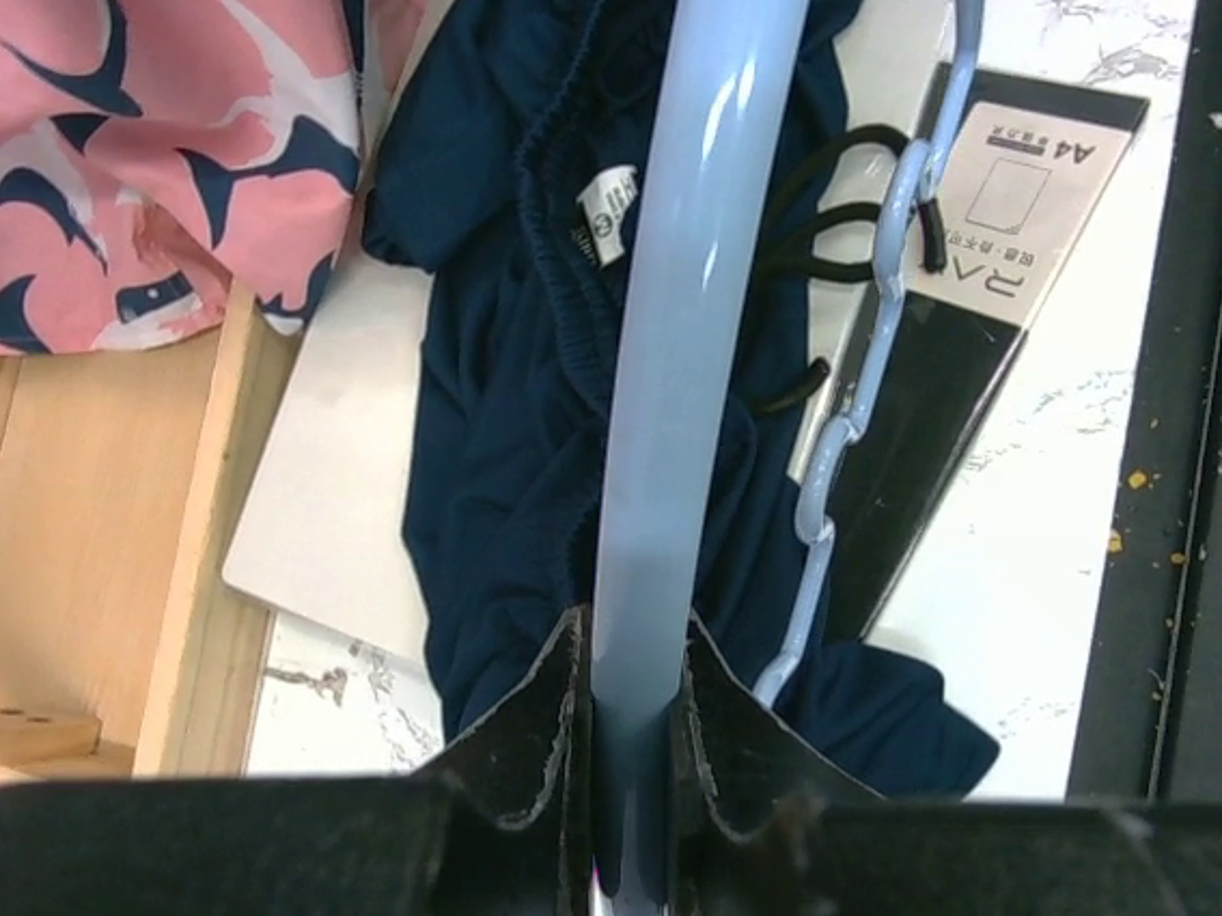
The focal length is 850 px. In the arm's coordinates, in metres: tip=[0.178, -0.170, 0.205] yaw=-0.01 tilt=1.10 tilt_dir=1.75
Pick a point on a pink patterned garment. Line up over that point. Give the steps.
Pink patterned garment: pixel (147, 151)
Where the gripper would land: (786, 651)
Offset right in the picture ≈ -0.239 m
Offset up in the picture ≈ 0.203 m
Picture right, in the arm's axes = (cos(yaw), sin(yaw)) = (cos(-0.01), sin(-0.01)) = (1.000, -0.010)
Picture up, in the arm's axes = (-sin(yaw), cos(yaw)) = (0.010, 1.000)
Move = offset right · picture right + offset up · picture up = -0.239 · (1.000, -0.010) + 0.203 · (0.010, 1.000) = (-0.237, 0.205) m
Target = tip + move = (0.178, -0.170) + (-0.237, 0.205) = (-0.059, 0.035) m
Length of the move = √((-0.237)² + 0.205²) = 0.313 m
Lined up before moving (within 0.02 m)? 0.313 ≥ 0.02, so no
